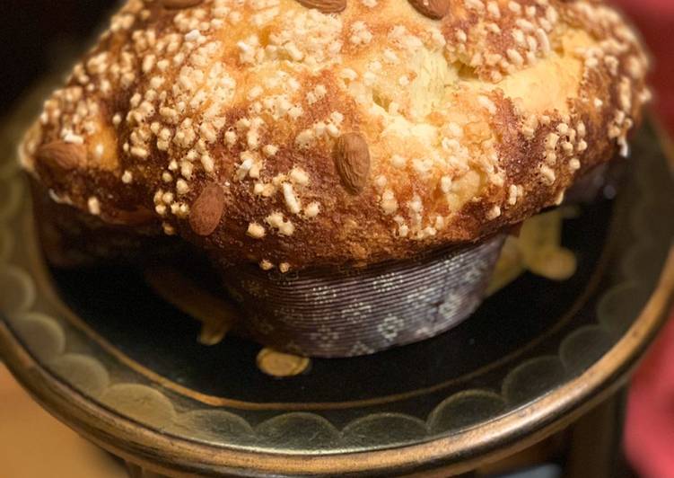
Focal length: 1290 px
How far from the whole almond seen at [352, 161] is the surface at [181, 309]? Tell me briefly.
Close to 5.4 inches.
If you measured straight from the surface at [576, 63] to the surface at [442, 226] with a ruler, what would you get? Tell me briefly.
Around 3.7 inches.
From where the camera stands, is the whole almond seen at [352, 161] or the surface at [181, 309] closer? Tell me briefly.
the whole almond seen at [352, 161]
Judge whether the surface at [122, 370] lies more than 30 inches away from the camera. Write 1 for yes and 0 for no.
0
From this vantage point, how far off is the surface at [576, 63]? Tell me briefly.
20.4 inches from the camera.
Camera-to-surface at [442, 226] range? Tell me briefly.
Approximately 19.0 inches.
